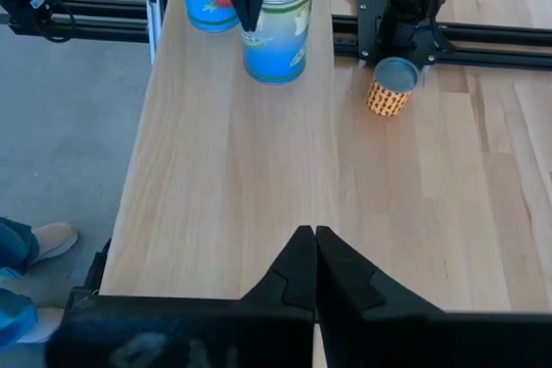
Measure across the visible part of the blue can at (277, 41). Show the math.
Real size ≈ 5.9 cm
Edges: (242, 41), (306, 41)
Apparent size = 306 - 242 = 64 px
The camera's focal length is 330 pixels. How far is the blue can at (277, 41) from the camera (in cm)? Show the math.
Distance from the camera = focal length · real size / apparent size = 330 · 5.9 / 64 = 30.4 cm
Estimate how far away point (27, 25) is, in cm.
52.3
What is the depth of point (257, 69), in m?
0.333
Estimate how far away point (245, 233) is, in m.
0.284
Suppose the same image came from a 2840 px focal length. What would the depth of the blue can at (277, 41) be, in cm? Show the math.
Distance from the camera = focal length · real size / apparent size = 2840 · 5.9 / 64 = 261.8 cm
